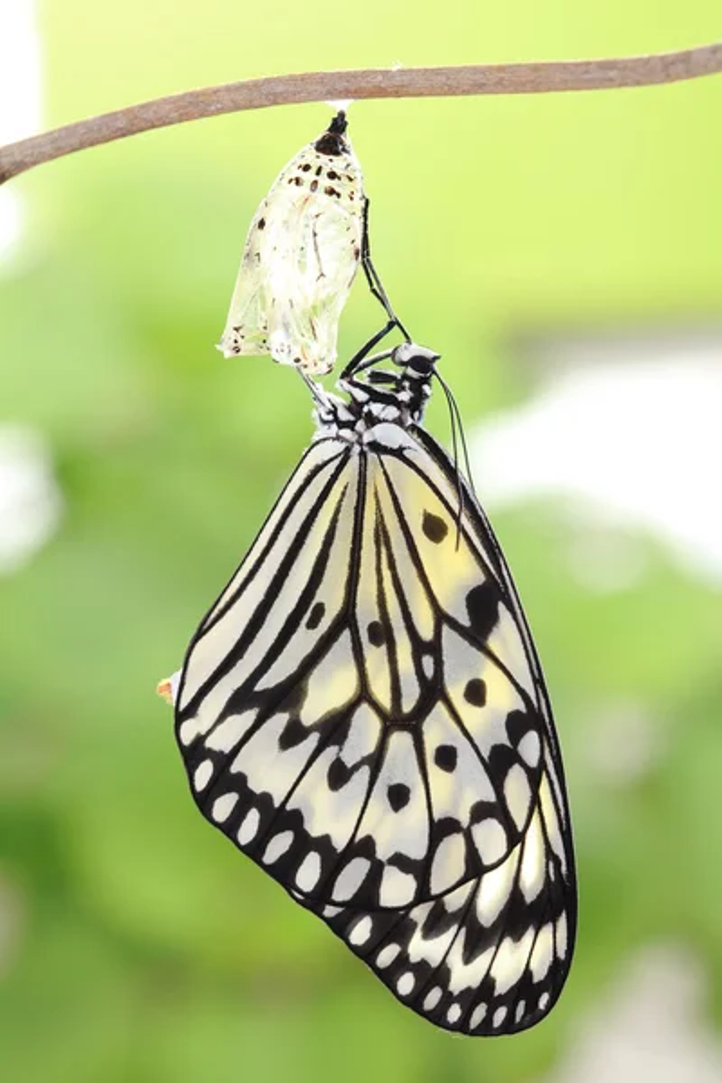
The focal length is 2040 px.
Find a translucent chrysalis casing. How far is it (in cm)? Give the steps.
Position in the image: (300, 259)
Edge pixels: (273, 358), (343, 112)
Apparent size = √((343 - 273)² + (358 - 112)²) = 256 px
Real size ≈ 2.8 cm
Distance from the camera = focal length × real size / apparent size = 2040 × 2.8 / 256 = 22.3 cm
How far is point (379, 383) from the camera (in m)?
0.257
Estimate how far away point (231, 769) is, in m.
0.252
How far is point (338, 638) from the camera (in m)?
0.260
